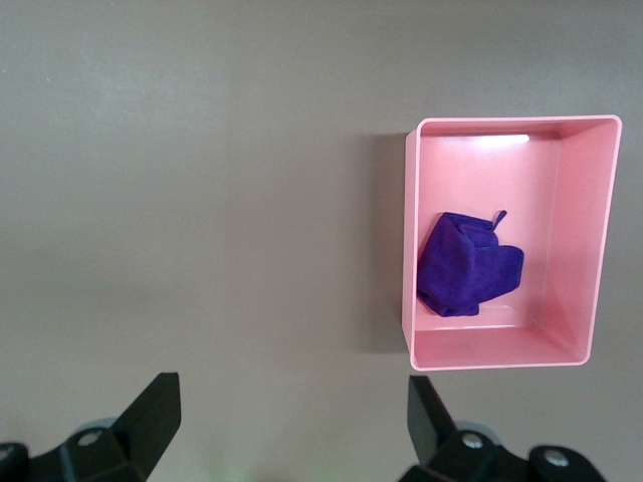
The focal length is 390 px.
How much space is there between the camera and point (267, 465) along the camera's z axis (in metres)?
0.661

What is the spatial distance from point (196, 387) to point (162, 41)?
0.516 meters

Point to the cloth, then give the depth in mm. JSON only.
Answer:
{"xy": [467, 265], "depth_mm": 537}

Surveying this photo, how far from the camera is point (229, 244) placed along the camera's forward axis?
0.577m

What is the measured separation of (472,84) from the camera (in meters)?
0.535

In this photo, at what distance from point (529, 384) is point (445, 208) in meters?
0.332

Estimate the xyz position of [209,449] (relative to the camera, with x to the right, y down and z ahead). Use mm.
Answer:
(-194, 350, 652)

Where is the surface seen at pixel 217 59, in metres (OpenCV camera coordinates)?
(-0.144, -0.248, 0.523)

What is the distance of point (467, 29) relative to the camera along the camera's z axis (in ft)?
1.706

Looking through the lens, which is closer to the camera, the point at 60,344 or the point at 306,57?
the point at 306,57

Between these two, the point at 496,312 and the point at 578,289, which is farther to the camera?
the point at 496,312

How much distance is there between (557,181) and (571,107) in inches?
4.05

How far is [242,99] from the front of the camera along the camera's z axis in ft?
1.752

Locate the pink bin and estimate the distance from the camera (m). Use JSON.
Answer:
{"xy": [502, 351], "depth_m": 0.547}

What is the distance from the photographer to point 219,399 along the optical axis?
24.87 inches

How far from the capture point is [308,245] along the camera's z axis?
580mm

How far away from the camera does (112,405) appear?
0.631 m

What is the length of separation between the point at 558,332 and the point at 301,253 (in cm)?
39.7

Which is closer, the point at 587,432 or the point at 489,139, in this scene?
the point at 489,139
